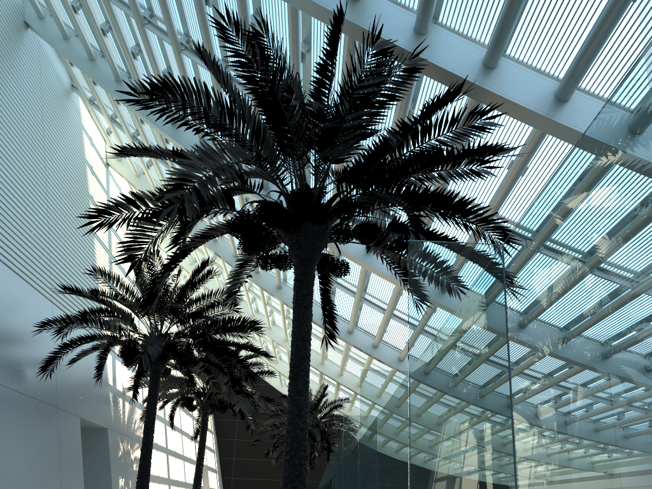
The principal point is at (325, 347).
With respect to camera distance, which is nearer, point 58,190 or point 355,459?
point 355,459

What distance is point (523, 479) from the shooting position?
8.29ft

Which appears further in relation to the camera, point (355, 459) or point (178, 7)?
point (178, 7)

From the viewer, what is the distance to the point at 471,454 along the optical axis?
2644 millimetres

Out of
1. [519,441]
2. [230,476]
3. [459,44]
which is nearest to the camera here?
[519,441]

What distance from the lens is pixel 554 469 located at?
2210 millimetres

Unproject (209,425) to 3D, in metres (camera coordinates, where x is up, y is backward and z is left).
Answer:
(-4.73, -34.03, 7.16)

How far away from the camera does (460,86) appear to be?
5130 mm

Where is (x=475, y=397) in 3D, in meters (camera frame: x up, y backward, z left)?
(-0.24, -2.72, -0.73)

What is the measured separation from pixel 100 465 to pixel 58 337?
4679mm

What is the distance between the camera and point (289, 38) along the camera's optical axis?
828 cm

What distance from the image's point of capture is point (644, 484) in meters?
1.61

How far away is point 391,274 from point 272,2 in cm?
597

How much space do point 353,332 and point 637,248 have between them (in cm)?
1688

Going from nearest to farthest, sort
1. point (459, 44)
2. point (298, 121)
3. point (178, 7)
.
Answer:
point (298, 121) → point (459, 44) → point (178, 7)

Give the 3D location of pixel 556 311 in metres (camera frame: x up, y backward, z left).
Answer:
(0.15, -2.26, -0.94)

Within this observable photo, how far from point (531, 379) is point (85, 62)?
602 inches

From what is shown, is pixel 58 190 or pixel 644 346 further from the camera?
pixel 58 190

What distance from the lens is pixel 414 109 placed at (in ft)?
28.3

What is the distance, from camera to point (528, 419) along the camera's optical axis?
2.50 m

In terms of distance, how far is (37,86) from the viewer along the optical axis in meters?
14.5

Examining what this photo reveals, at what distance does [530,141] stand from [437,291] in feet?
18.6

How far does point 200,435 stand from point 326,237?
12.1 metres
